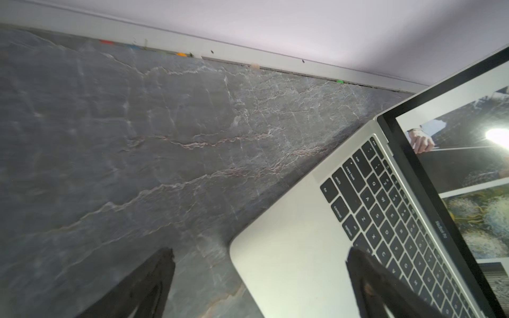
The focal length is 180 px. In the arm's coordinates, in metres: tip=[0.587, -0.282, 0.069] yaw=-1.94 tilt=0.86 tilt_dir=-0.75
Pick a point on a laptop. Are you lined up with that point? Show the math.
Laptop: at (368, 201)
Going straight down, the gripper lands at: (235, 247)
Offset right in the image ~ 0.142 m
Offset up in the image ~ 0.034 m
Image right, in the arm's axes = (cos(yaw), sin(yaw)) = (cos(-1.94), sin(-1.94)) = (-0.361, -0.933)
Image up, in the arm's axes = (-sin(yaw), cos(yaw)) = (0.933, -0.361)
Move = offset right * image right + offset up * image up = 0.142 * (-0.361, -0.933) + 0.034 * (0.933, -0.361) = (-0.020, -0.145) m
New position = tip + move = (0.587, -0.282) + (-0.020, -0.145) = (0.567, -0.427) m
Length of the move = sqrt((-0.020)**2 + (-0.145)**2) = 0.146 m
Lined up (within 0.02 m)? 0.146 >= 0.02, so no
